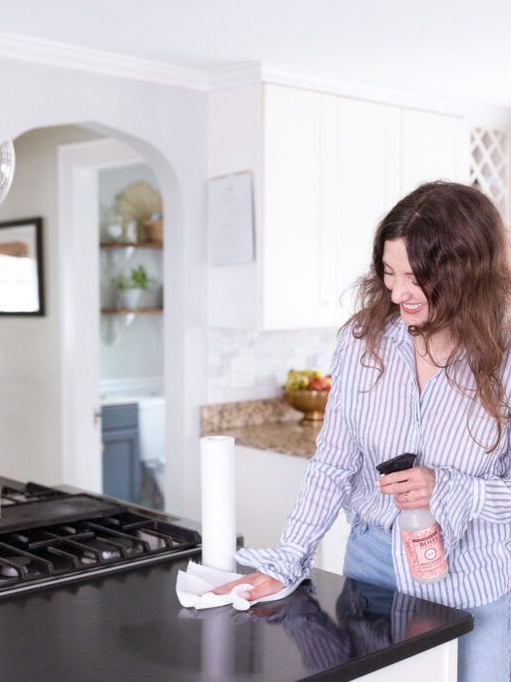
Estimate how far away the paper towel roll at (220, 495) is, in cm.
191.2
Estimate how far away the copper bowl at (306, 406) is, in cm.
409.8
